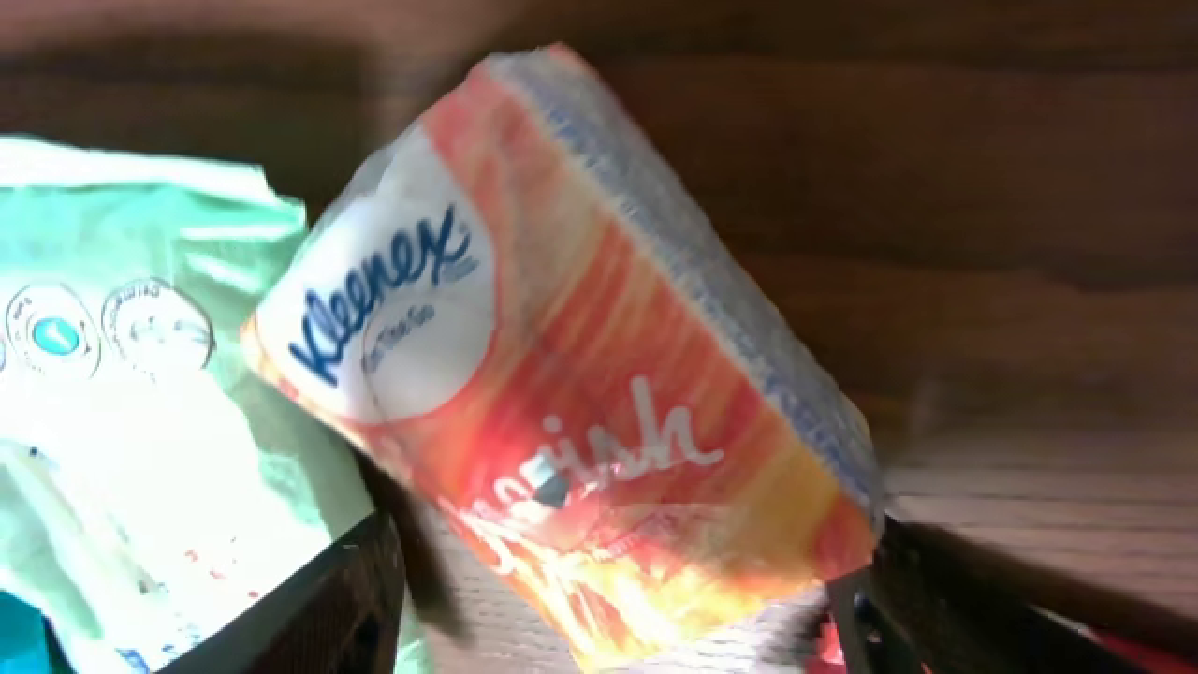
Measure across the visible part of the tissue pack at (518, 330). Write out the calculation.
True span ≈ 6.9 cm
Edge pixels: (371, 158), (759, 610)
Span in pixels = sqrt((759 - 371)^2 + (610 - 158)^2) = 596 px
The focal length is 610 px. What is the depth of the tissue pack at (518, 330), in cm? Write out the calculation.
Depth = focal length * true span / span in pixels = 610 * 6.9 / 596 = 7.1 cm
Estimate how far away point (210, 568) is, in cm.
9.3
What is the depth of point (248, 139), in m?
0.096
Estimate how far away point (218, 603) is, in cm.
9.6
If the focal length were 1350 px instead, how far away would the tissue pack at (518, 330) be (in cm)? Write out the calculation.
Depth = focal length * true span / span in pixels = 1350 * 6.9 / 596 = 15.6 cm
